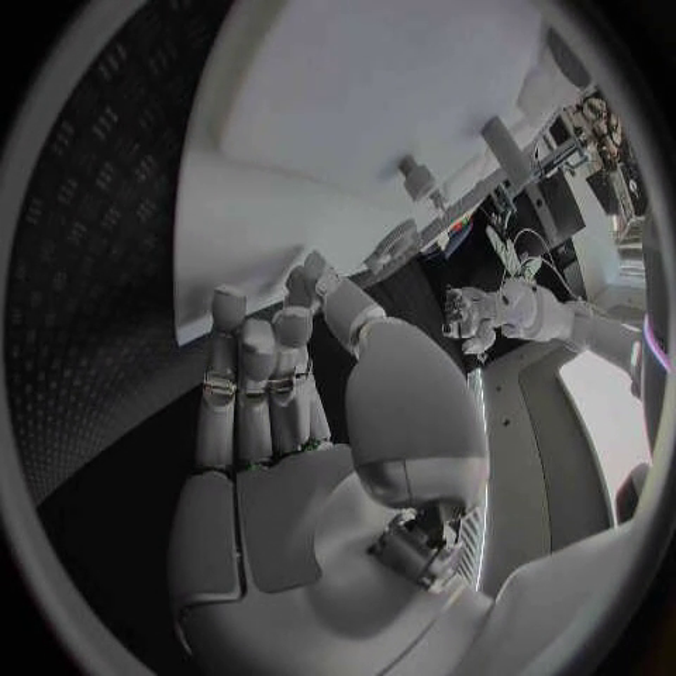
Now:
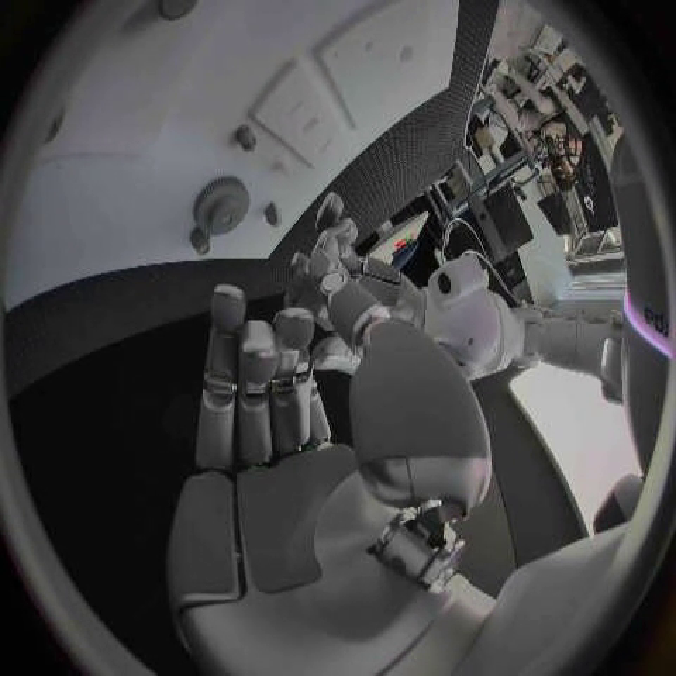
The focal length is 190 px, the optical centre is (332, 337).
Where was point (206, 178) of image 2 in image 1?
[408, 214]
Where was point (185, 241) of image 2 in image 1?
[366, 256]
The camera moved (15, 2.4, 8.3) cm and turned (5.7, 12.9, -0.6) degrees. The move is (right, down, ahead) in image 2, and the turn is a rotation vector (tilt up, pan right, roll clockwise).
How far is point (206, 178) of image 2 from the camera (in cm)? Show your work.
In image 1: (408, 214)
Lens distortion: too large to triangulate
Depth by eye ≈ 12.1 cm
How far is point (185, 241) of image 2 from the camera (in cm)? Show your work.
In image 1: (366, 256)
Lens distortion: too large to triangulate
Depth by eye ≈ 15.8 cm
